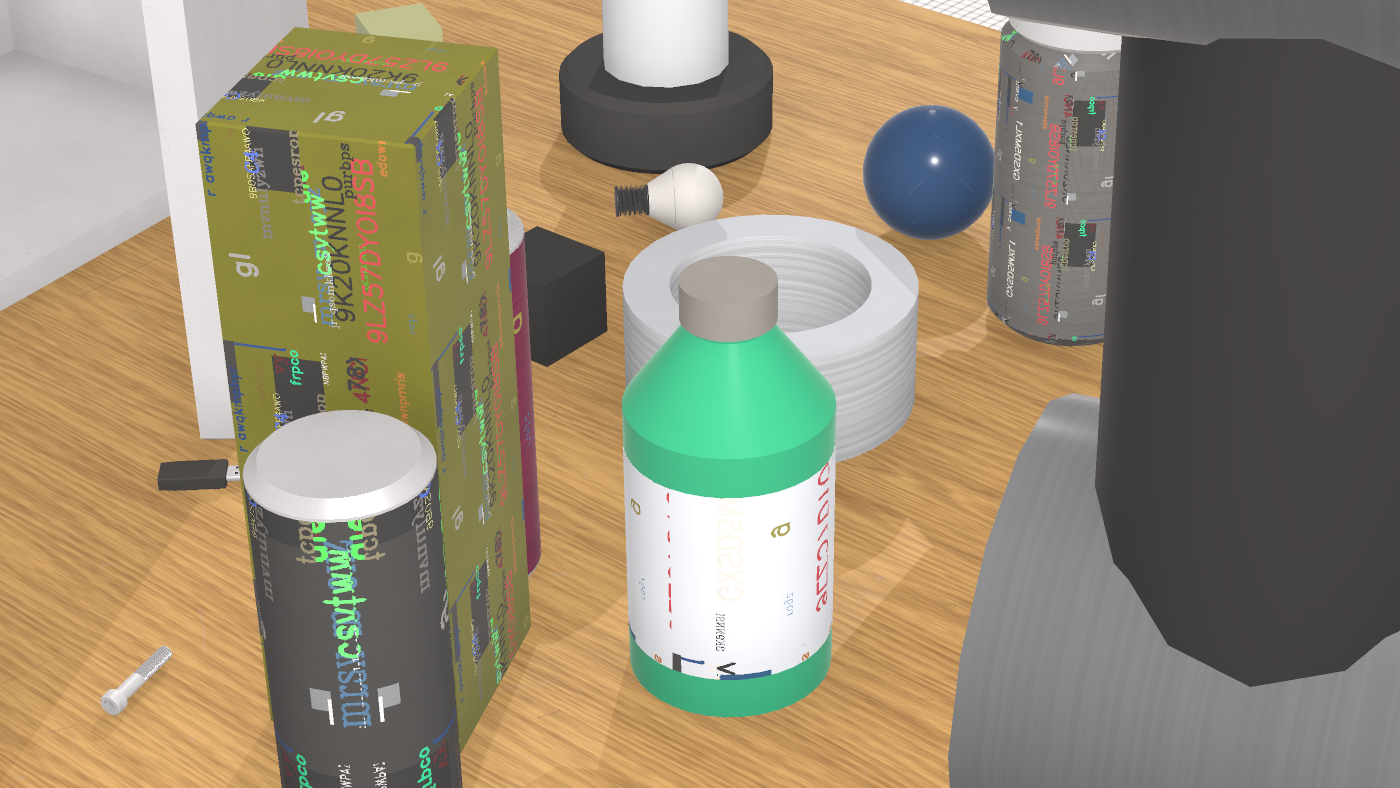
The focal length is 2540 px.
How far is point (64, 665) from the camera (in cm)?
83.8
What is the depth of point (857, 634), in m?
0.847
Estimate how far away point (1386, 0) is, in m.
0.419
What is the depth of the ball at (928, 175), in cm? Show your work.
True size ≈ 5.6 cm
Edges: (928, 105), (928, 239)
Size in the image = 239 - 105 = 134 px
Depth = focal length × true size / size in the image = 2540 × 5.6 / 134 = 106.1 cm
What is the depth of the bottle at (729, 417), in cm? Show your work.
True size ≈ 14.9 cm
Edges: (729, 256), (729, 716)
Size in the image = 716 - 256 = 460 px
Depth = focal length × true size / size in the image = 2540 × 14.9 / 460 = 82.3 cm
